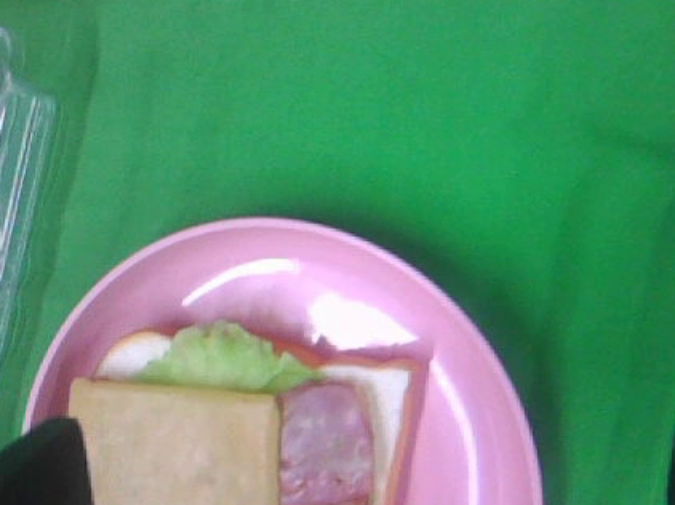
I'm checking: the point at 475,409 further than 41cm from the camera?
Nope

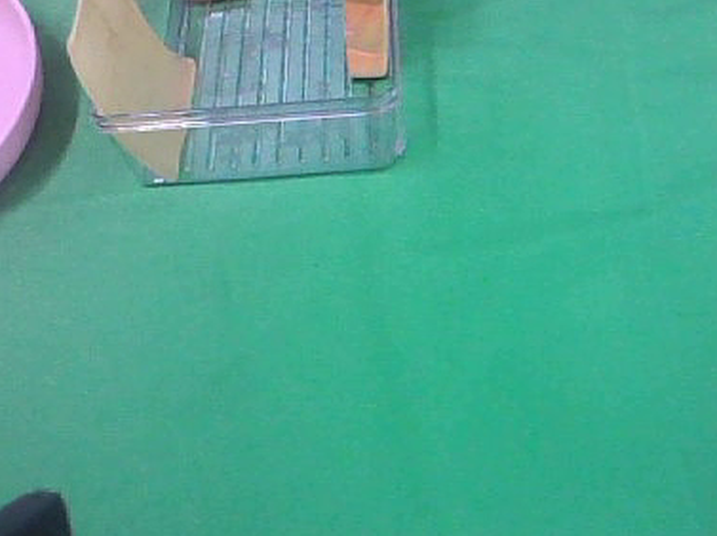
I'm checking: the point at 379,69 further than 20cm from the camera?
Yep

